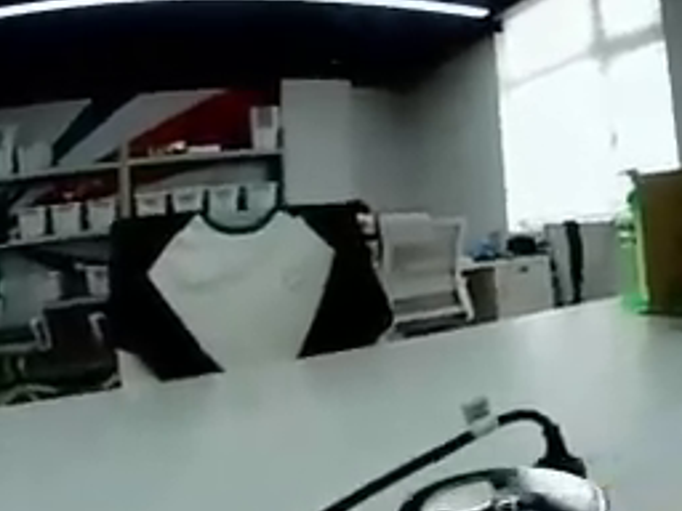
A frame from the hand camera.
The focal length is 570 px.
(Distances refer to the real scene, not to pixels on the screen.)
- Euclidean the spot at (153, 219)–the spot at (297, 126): 4.35 metres
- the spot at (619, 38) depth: 2.98 metres
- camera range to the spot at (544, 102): 3.74 metres
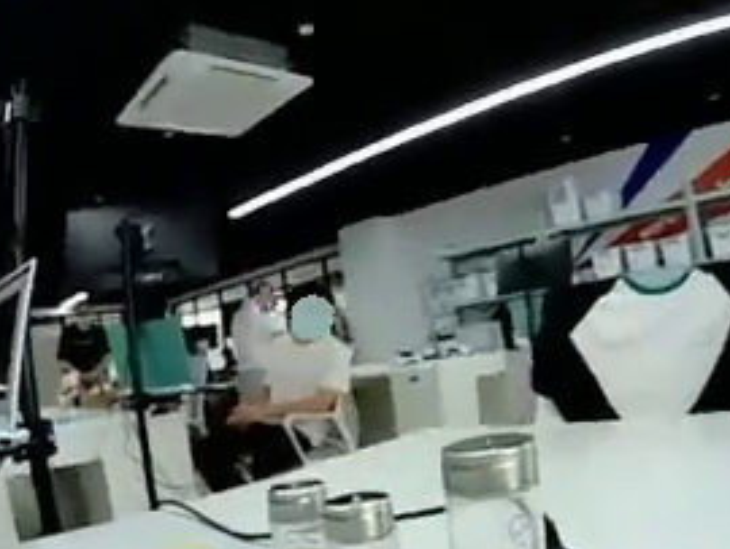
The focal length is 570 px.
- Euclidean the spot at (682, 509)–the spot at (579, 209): 5.13 metres
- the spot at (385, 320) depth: 5.78 metres
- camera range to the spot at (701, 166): 4.50 metres
